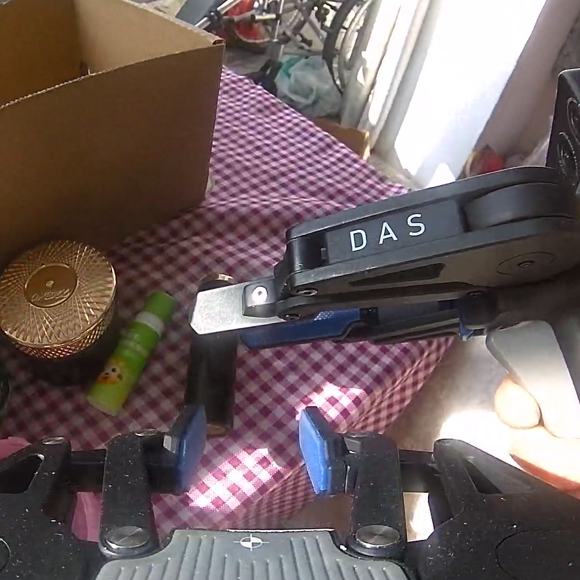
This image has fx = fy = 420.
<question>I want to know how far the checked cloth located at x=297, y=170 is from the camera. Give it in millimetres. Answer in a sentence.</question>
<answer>In this image, the depth of the checked cloth located at x=297, y=170 is roughly 295 millimetres.</answer>
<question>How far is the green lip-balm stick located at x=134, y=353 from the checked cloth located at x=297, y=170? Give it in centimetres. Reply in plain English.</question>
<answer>Straight-line distance, the green lip-balm stick located at x=134, y=353 to the checked cloth located at x=297, y=170: 18.7 centimetres.</answer>
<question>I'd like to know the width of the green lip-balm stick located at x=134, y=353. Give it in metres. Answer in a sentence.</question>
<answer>The real width of the green lip-balm stick located at x=134, y=353 is roughly 0.016 metres.</answer>
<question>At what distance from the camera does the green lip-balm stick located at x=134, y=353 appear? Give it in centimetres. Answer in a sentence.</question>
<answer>From the lens, the green lip-balm stick located at x=134, y=353 is about 18.0 centimetres away.</answer>
